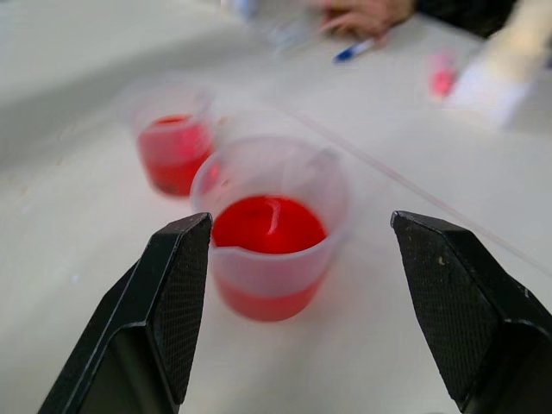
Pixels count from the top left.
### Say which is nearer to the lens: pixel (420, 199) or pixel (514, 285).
Pixel (514, 285)

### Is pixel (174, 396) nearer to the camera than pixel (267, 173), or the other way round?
Pixel (174, 396)

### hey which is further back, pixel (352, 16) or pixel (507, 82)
Pixel (352, 16)

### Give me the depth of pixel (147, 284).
Approximately 6.3cm

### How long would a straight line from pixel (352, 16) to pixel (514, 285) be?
Approximately 59.8cm

